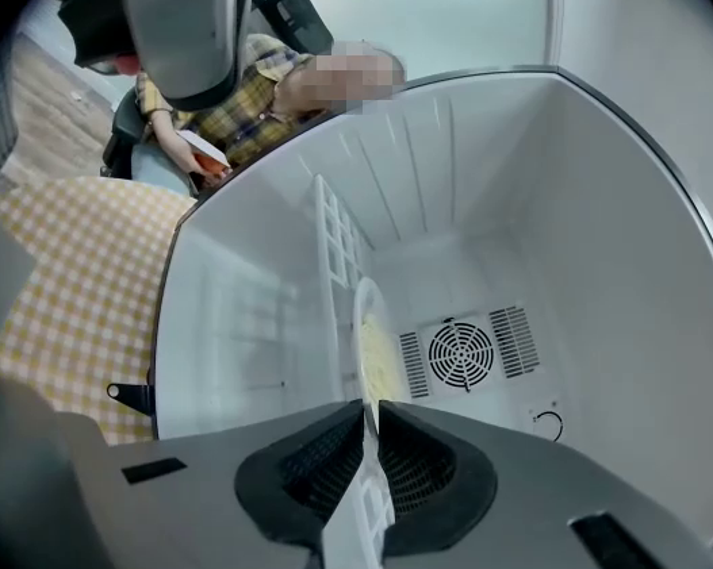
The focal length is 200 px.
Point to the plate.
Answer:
(368,341)

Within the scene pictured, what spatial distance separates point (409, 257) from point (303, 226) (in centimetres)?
15.8

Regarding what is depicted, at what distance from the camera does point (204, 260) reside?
0.219 meters

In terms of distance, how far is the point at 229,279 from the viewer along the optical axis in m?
0.247

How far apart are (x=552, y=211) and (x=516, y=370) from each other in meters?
0.192

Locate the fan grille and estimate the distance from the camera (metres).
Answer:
(462, 354), 0.226 metres

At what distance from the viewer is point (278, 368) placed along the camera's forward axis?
0.280m

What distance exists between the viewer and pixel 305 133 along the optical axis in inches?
5.93

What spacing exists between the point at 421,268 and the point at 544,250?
0.546 feet

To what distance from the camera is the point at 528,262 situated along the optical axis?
22.8 cm

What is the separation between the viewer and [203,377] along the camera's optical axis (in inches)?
7.00

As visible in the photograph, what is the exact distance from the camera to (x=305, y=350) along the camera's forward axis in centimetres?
31.4

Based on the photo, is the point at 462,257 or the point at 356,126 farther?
the point at 462,257

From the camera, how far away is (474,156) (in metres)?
0.169

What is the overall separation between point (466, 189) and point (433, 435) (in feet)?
0.812

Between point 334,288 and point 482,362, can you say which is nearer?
point 334,288

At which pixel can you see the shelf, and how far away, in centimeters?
(333,254), 15.6 centimeters

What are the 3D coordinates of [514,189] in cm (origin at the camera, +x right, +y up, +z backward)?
(19.5, 12.4, -20.5)

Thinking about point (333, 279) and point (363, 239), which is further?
point (363, 239)

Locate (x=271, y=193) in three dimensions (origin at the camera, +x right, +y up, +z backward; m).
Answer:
(-0.086, 0.092, -0.193)
